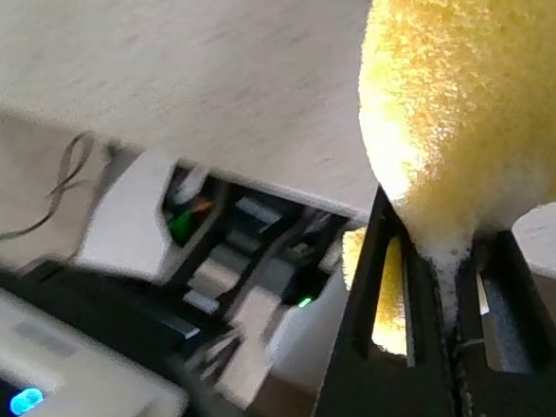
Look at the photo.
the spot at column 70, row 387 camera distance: 42.7cm
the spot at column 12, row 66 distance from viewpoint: 33.7cm
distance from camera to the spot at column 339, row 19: 27.1cm
